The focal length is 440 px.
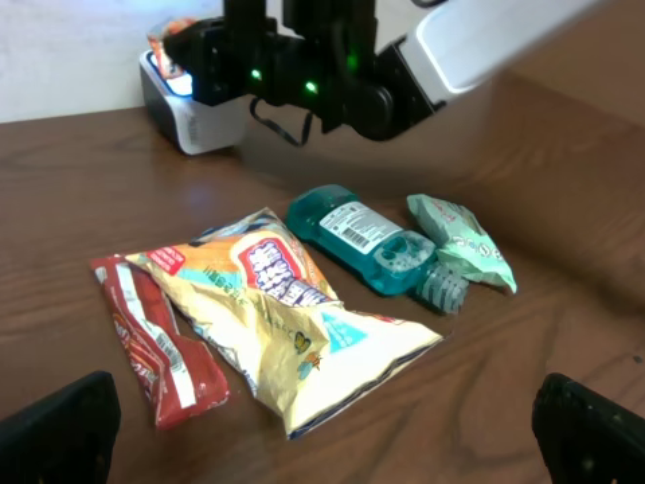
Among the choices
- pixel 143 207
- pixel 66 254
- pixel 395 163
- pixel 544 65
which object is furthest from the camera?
pixel 544 65

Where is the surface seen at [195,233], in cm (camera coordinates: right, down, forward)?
(-12.0, -0.8, 41.2)

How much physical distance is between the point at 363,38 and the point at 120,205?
0.278 meters

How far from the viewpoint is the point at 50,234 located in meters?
0.384

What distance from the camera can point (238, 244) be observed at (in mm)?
312

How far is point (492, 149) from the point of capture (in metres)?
0.652

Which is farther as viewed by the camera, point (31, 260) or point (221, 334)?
point (31, 260)

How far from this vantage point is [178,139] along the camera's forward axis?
0.507 m

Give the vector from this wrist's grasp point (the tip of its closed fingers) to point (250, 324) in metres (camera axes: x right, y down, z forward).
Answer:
(-0.049, 0.024, 0.210)

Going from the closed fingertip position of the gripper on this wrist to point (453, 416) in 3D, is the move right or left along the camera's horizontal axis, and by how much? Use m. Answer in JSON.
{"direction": "right", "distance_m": 0.091}

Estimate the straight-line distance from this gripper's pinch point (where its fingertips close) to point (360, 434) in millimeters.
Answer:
206

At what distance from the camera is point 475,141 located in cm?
67.0

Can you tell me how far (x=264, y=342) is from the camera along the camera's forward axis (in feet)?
0.982

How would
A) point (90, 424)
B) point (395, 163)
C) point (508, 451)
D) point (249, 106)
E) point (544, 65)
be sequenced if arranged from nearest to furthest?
point (90, 424)
point (508, 451)
point (395, 163)
point (249, 106)
point (544, 65)

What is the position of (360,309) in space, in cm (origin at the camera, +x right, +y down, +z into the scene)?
(3.2, 5.7, 36.4)

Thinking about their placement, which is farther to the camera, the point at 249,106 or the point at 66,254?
the point at 249,106

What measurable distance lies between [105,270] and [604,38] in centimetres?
96.2

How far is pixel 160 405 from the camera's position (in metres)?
0.246

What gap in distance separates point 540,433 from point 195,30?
0.406 metres

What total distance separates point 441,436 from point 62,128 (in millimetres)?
541

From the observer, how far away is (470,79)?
0.962 feet

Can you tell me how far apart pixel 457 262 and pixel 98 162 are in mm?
397

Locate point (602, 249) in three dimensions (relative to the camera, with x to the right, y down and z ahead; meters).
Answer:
(0.313, 0.008, 0.484)

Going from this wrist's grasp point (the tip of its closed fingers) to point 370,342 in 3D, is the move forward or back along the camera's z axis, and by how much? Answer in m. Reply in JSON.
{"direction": "forward", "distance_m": 0.168}

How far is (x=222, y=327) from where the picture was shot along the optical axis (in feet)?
1.014

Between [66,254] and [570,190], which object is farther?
[570,190]

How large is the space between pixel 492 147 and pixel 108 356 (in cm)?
58.8
